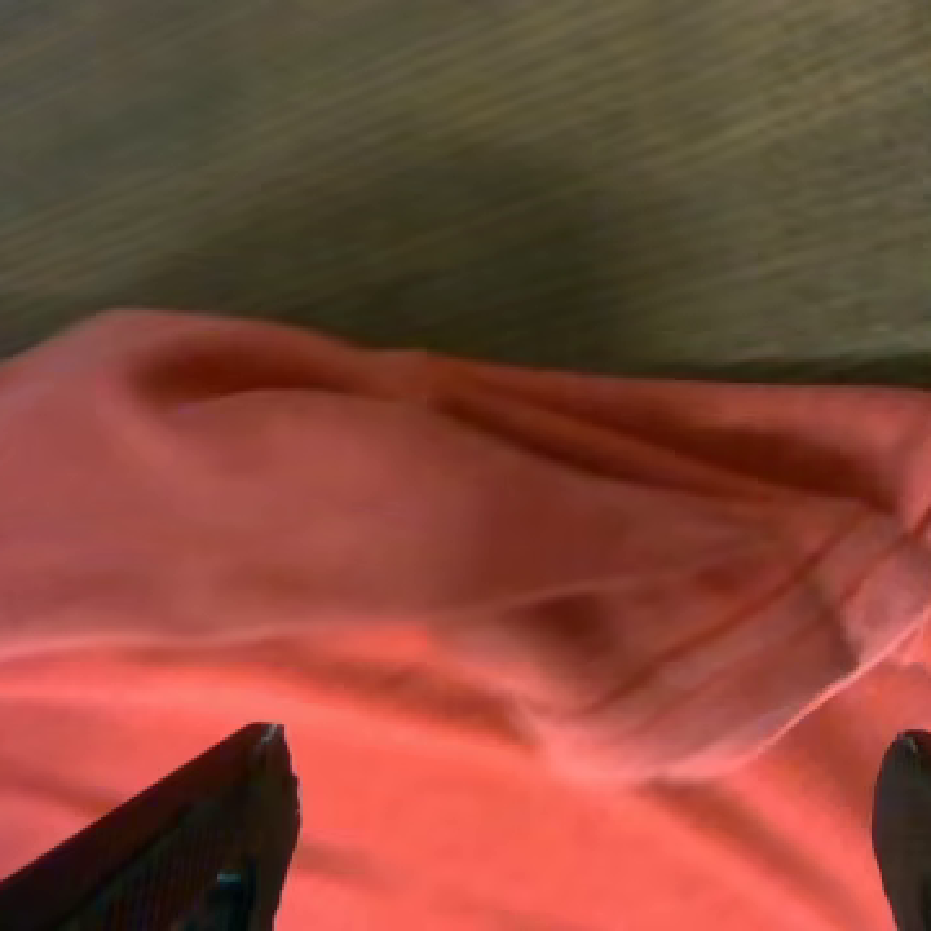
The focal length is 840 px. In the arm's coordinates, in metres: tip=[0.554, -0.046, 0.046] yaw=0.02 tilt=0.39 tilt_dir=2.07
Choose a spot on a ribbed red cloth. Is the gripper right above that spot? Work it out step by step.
Ribbed red cloth: at (596, 603)
Going straight down, the gripper lands at: (633, 660)
Error right in the image ~ -0.007 m
Error up in the image ~ 0.009 m
Image right, in the arm's axes = (cos(yaw), sin(yaw)) = (cos(0.02), sin(0.02)) = (1.000, 0.020)
Image up, in the arm's axes = (-sin(yaw), cos(yaw)) = (-0.020, 1.000)
Move = error right * image right + error up * image up = -0.007 * (1.000, 0.020) + 0.009 * (-0.020, 1.000) = (-0.007, 0.009) m
Goal = tip + move = (0.554, -0.046) + (-0.007, 0.009) = (0.547, -0.037) m
Length of the move = sqrt((-0.007)**2 + 0.009**2) = 0.011 m
Lined up (within 0.02 m)? 0.011 < 0.02, so yes
